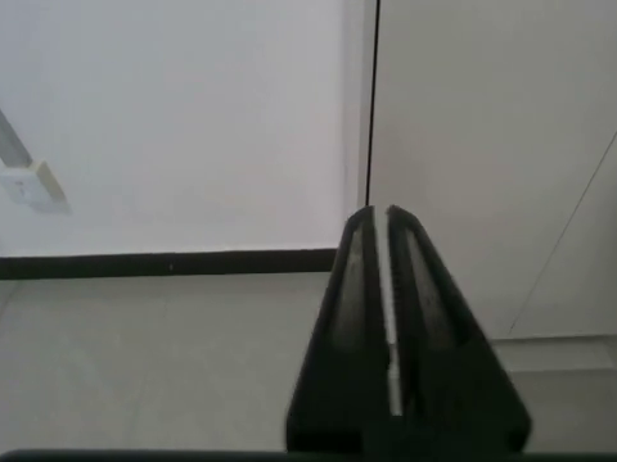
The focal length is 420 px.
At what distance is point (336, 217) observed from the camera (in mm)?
775

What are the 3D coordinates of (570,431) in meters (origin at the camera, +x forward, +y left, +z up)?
(0.639, -0.430, -0.332)

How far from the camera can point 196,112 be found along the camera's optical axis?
0.639m

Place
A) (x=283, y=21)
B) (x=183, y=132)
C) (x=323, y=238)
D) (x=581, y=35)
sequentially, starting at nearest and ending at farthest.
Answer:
1. (x=581, y=35)
2. (x=283, y=21)
3. (x=183, y=132)
4. (x=323, y=238)

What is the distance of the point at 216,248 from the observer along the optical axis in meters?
0.833

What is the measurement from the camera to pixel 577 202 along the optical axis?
41.9 cm

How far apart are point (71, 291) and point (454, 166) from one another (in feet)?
2.615

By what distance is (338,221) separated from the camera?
77.5 cm

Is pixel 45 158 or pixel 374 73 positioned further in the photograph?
pixel 45 158

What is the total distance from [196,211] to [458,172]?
20.20 inches

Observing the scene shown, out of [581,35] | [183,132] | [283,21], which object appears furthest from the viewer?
[183,132]

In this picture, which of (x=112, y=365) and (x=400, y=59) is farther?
(x=112, y=365)

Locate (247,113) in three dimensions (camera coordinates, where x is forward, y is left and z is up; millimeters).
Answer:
(638, 92, 177)

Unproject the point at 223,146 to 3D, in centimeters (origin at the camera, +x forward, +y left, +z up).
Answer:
(67.9, 13.7, 13.4)

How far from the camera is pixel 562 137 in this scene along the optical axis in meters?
0.364

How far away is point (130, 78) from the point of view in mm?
608

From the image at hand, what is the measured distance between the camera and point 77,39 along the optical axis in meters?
0.574

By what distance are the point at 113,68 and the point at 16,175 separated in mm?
252

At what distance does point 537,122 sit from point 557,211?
125 millimetres

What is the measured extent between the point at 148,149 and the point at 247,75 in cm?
20.9

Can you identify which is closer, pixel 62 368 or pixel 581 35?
pixel 581 35

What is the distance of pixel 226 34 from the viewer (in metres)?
0.563

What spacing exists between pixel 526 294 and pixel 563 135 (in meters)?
0.251
